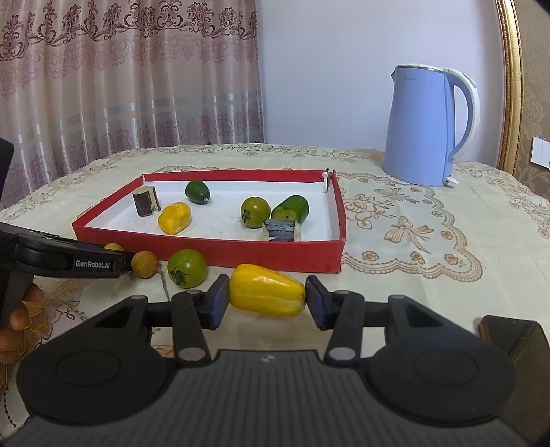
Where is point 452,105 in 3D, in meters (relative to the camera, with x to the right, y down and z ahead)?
(0.341, -0.207, 0.345)

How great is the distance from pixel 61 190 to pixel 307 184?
58.8 cm

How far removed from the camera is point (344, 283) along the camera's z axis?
20.9cm

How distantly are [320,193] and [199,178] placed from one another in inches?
7.51

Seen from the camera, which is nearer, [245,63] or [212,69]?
[212,69]

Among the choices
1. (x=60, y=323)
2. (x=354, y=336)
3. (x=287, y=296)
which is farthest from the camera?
(x=60, y=323)

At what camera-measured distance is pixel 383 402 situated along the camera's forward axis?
0.129 feet

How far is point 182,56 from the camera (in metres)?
0.956

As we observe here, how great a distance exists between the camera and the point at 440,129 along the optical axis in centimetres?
36.8

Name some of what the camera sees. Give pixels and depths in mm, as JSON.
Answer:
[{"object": "yellow pepper", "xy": [266, 294], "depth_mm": 122}, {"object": "curtain", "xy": [130, 86], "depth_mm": 857}]

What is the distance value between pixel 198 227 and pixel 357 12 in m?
1.268

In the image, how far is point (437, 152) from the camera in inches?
15.19

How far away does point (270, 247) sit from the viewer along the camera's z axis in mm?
211

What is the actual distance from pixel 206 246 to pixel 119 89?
3.338ft

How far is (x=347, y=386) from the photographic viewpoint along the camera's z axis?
4.5 centimetres

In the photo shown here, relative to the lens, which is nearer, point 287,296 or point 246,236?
point 287,296

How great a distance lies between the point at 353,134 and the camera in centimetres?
118.5

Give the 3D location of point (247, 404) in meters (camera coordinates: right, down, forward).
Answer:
(-0.004, 0.037, 0.042)
